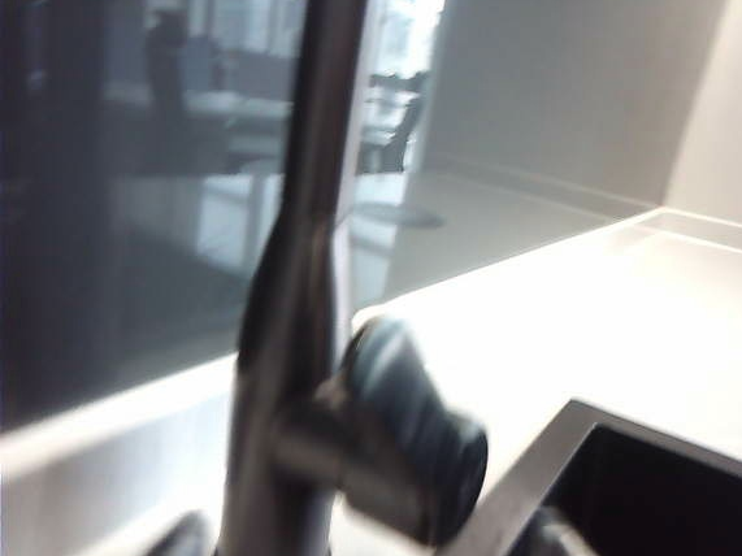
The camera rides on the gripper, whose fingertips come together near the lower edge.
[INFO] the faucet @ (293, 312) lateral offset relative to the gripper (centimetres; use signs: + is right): -3
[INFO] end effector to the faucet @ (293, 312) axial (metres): 0.10
